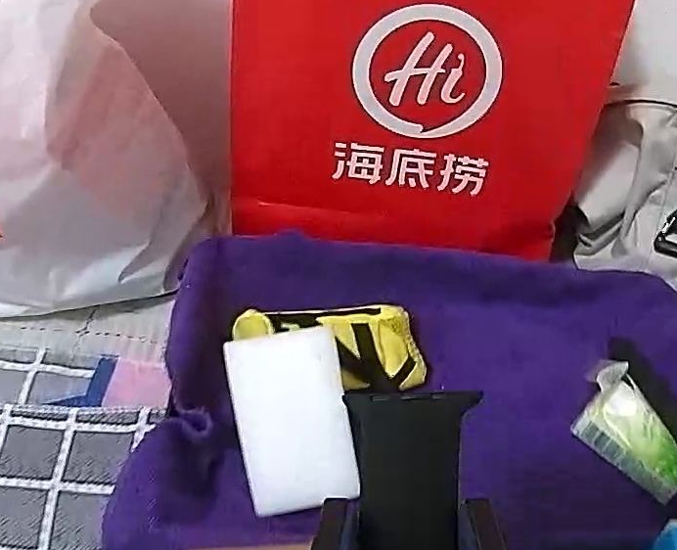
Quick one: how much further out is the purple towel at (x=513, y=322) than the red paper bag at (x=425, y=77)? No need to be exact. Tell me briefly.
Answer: 0.06m, approximately.
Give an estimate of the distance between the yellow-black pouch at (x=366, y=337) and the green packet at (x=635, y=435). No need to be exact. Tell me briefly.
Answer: About 0.17m, straight-line.
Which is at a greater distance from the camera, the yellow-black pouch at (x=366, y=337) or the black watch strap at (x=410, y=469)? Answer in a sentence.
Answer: The yellow-black pouch is further away.
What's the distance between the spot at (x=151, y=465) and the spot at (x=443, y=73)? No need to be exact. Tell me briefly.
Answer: Roughly 0.26m in a straight line.
